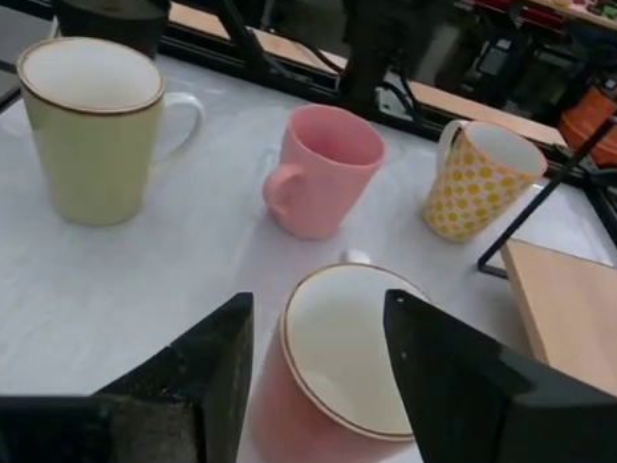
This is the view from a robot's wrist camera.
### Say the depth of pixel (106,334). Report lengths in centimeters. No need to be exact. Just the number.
28

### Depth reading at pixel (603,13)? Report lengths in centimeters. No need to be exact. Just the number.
257

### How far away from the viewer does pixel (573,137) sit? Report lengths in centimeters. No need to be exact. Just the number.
265

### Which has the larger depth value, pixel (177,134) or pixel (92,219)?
pixel (177,134)

